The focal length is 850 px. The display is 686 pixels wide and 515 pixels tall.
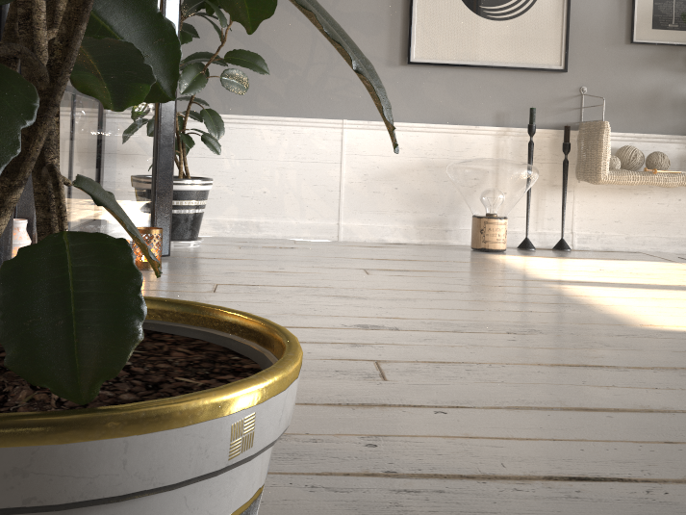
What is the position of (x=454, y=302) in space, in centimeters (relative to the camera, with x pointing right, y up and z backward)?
(33, -13, -258)

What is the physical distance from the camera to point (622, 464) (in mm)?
1277

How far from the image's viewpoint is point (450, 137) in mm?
4236

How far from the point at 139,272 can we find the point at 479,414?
1102mm

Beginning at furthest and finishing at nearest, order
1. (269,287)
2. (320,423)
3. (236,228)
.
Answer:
(236,228)
(269,287)
(320,423)

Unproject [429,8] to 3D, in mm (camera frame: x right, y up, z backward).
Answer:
(431, 1231, -4123)

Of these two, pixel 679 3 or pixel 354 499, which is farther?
pixel 679 3

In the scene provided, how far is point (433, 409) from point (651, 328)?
1.07m

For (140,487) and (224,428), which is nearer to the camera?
(140,487)

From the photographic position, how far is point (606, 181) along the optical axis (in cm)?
402

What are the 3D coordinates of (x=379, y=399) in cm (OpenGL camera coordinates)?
(6, -25, -153)

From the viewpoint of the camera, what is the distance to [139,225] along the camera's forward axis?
10.2 feet

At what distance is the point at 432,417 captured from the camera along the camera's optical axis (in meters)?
1.45

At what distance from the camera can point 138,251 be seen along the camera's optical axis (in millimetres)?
2990

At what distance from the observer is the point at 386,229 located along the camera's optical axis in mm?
4250

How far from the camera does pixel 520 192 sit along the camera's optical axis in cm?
392

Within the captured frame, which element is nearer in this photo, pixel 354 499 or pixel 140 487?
pixel 140 487

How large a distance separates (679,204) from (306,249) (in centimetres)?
199

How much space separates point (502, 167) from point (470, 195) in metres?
0.22

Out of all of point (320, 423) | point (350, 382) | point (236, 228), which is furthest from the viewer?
point (236, 228)

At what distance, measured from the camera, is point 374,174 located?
4223mm

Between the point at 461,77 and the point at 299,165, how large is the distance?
92 centimetres

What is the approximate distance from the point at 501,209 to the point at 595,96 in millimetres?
761
